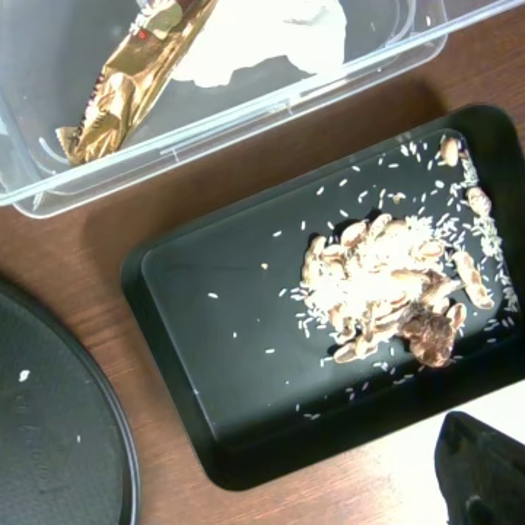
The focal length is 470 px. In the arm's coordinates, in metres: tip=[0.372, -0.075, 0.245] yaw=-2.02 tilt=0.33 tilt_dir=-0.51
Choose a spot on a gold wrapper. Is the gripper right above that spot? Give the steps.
Gold wrapper: pixel (152, 48)
Going straight down, the gripper lands at: (203, 273)
Offset right in the image ≈ -0.031 m
Offset up in the image ≈ 0.140 m
Image right, in the arm's axes = (cos(yaw), sin(yaw)) = (cos(-2.02), sin(-2.02)) = (-0.434, -0.901)
Image up, in the arm's axes = (-sin(yaw), cos(yaw)) = (0.901, -0.434)
Move = offset right × image right + offset up × image up = -0.031 × (-0.434, -0.901) + 0.140 × (0.901, -0.434) = (0.140, -0.033) m
Target = tip + move = (0.372, -0.075) + (0.140, -0.033) = (0.512, -0.108) m
Length of the move = √(0.140² + (-0.033)²) = 0.144 m
Lined up (within 0.02 m)? 0.144 ≥ 0.02, so no
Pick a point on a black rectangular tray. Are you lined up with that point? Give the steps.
Black rectangular tray: pixel (250, 393)
Going straight down, the gripper lands at: (203, 273)
Offset right in the image ≈ 0.036 m
Offset up in the image ≈ -0.090 m
Image right, in the arm's axes = (cos(yaw), sin(yaw)) = (cos(-2.02), sin(-2.02)) = (-0.434, -0.901)
Image up, in the arm's axes = (-sin(yaw), cos(yaw)) = (0.901, -0.434)
Move = offset right × image right + offset up × image up = 0.036 × (-0.434, -0.901) + (-0.090) × (0.901, -0.434) = (-0.097, 0.007) m
Target = tip + move = (0.372, -0.075) + (-0.097, 0.007) = (0.275, -0.068) m
Length of the move = √((-0.097)² + 0.007²) = 0.097 m
Lined up (within 0.02 m)? 0.097 ≥ 0.02, so no
